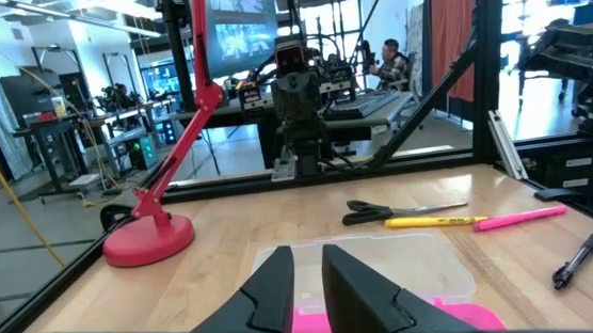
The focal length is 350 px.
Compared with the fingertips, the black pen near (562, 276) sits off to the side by 28.7 cm to the right.
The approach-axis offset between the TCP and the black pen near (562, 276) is 20.6 cm.
